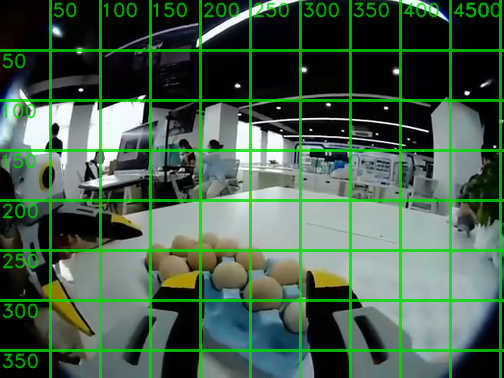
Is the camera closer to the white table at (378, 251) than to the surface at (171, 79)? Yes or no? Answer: yes
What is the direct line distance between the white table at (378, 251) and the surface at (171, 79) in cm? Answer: 95.7 centimeters
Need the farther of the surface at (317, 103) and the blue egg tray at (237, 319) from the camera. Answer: the surface at (317, 103)
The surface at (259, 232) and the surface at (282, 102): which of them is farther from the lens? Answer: the surface at (282, 102)
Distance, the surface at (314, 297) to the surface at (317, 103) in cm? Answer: 515.8 centimeters
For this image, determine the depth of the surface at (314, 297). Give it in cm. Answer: 6.8 centimeters
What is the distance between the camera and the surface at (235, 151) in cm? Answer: 492.3 centimeters
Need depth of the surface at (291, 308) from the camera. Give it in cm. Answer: 12.9 centimeters
